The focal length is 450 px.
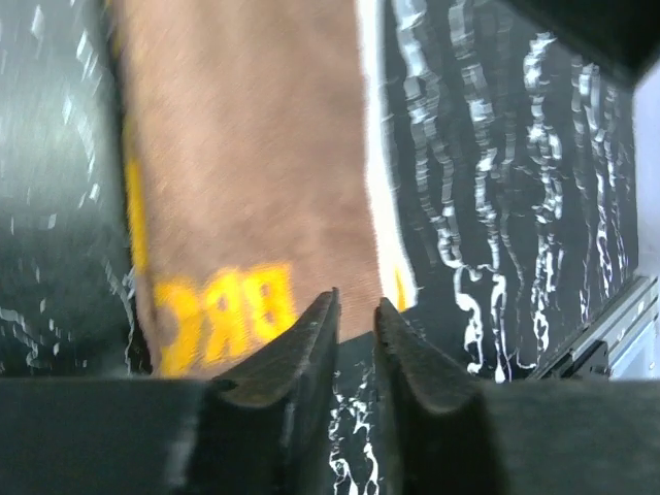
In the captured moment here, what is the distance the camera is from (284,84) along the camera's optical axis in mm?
200

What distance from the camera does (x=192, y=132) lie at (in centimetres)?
17.4

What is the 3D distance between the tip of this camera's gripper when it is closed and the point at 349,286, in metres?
0.074

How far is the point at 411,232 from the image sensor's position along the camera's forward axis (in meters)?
0.283

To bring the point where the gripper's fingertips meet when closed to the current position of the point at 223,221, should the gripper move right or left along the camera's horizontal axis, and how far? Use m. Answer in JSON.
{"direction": "left", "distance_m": 0.051}

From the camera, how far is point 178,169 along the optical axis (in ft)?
0.556

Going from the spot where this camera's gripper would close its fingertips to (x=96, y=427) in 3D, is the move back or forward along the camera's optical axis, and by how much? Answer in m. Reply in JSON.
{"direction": "back", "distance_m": 0.109}

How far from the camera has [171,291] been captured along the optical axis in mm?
169

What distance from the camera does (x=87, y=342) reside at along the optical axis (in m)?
0.173

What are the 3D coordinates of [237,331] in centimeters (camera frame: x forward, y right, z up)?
(19.1, -3.9, -3.6)

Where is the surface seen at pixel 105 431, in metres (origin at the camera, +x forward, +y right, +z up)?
(0.041, -0.020, -0.017)

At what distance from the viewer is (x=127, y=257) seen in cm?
18.0

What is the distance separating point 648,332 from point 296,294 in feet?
2.027

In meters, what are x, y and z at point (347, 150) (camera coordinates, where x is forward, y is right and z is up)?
(0.223, 0.009, 0.048)

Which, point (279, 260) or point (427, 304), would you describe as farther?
point (427, 304)

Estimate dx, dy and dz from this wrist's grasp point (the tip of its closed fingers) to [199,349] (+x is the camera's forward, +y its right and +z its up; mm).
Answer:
(27, -58, -19)

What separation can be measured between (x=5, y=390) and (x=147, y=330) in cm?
15.1

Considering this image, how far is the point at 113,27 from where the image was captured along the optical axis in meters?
0.171

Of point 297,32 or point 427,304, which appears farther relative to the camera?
point 427,304

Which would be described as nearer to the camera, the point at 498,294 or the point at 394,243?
the point at 394,243

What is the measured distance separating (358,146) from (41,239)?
0.463 ft

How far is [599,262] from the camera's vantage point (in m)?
0.483

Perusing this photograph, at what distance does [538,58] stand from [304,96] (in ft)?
0.883

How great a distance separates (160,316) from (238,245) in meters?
0.043

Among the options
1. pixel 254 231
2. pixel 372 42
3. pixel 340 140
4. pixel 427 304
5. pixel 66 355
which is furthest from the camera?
pixel 427 304

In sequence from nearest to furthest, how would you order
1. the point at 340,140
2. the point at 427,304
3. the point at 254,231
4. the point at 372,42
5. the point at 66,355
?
the point at 66,355, the point at 254,231, the point at 340,140, the point at 372,42, the point at 427,304

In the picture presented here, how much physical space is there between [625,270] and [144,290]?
1.898ft
